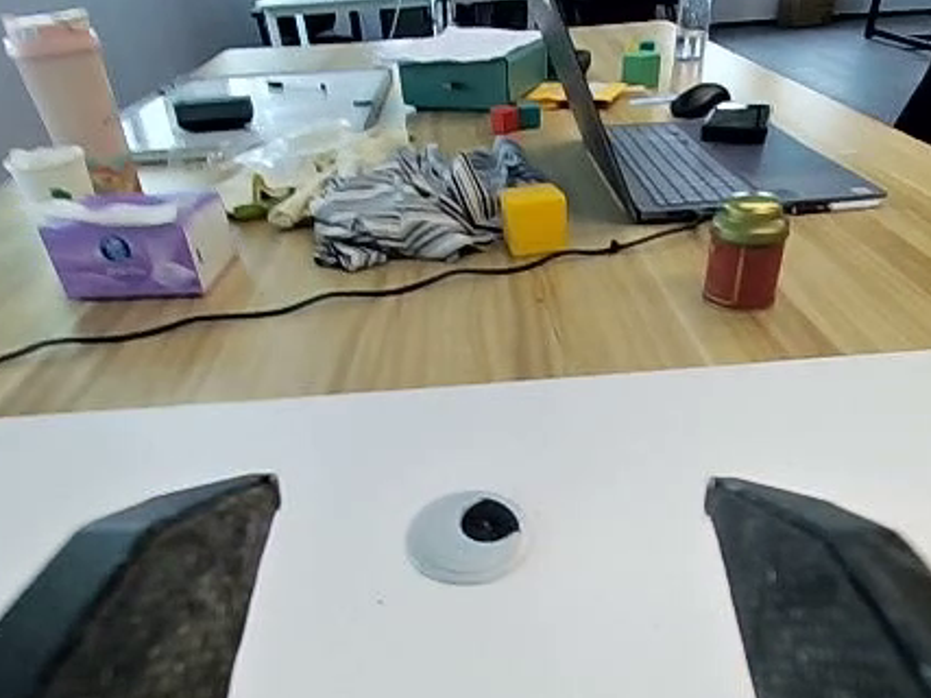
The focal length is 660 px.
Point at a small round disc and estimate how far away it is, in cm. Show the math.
Location: (469, 535)
Edge pixels: (408, 537), (524, 537)
Apparent size = 524 − 408 = 116 px
Physical size ≈ 5.5 cm
Depth = focal length × physical size / apparent size = 660 × 5.5 / 116 = 31.3 cm
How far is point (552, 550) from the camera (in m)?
0.303
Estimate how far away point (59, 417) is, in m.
0.421
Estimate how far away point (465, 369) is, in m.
0.458
